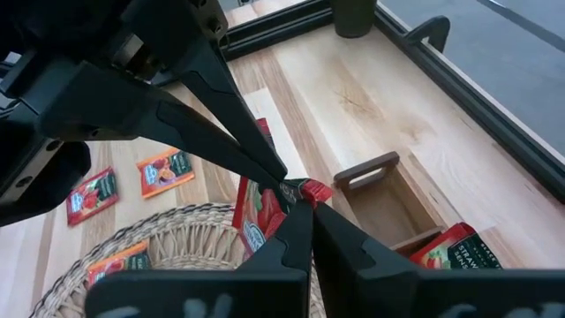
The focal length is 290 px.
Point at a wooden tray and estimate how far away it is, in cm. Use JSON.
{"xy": [395, 220], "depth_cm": 30.8}
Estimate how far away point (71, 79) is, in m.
0.092
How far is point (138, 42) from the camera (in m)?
0.115
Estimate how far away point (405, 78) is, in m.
0.427
